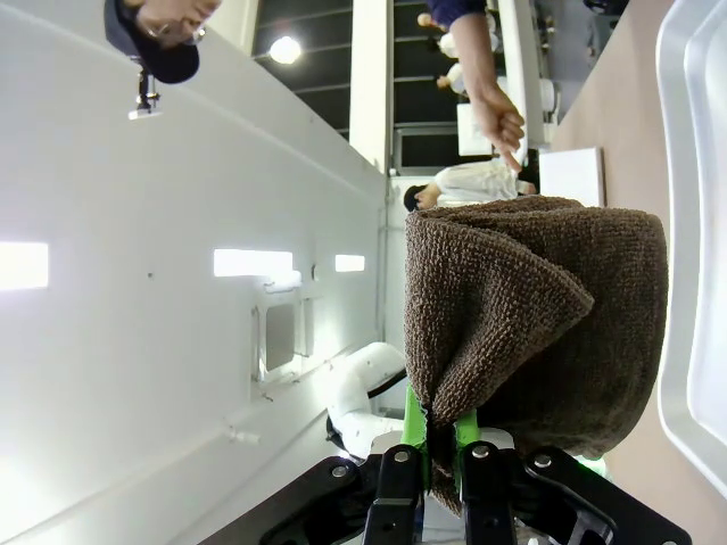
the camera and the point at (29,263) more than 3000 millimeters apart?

No

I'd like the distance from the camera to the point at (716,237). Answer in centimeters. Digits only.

24.2

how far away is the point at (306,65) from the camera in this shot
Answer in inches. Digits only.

219.2

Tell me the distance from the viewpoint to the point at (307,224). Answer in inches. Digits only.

151.2

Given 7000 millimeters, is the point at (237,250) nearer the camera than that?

Yes

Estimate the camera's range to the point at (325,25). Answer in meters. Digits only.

5.486

